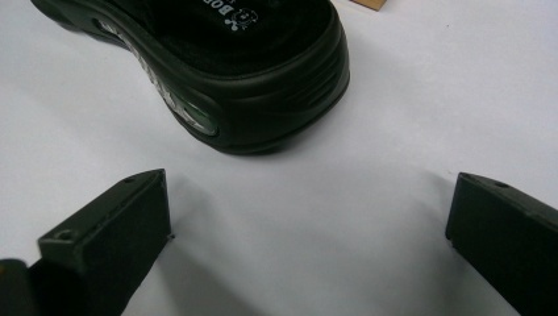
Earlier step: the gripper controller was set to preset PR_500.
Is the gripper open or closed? Open
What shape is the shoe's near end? Rounded, like a U
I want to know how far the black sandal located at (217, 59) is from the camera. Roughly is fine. Somewhere near 90 mm.
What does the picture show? A black shoe with printed lettering on its insole sits on a white surface, beyond the two dark jaws of a gripper.
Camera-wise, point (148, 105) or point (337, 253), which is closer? Point (337, 253) sits closer.
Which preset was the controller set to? The controller was set to preset PR_500.
